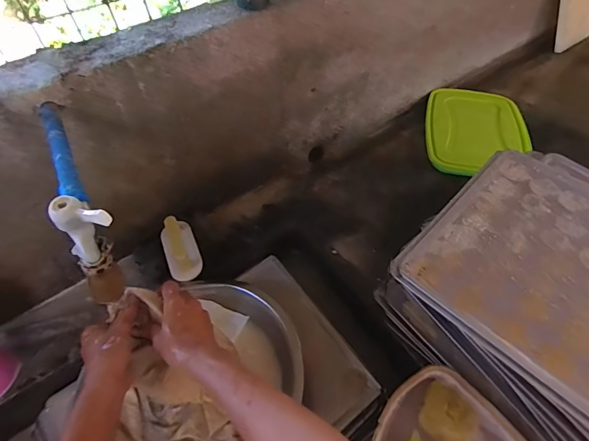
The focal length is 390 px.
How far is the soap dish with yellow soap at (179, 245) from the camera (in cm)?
73.4
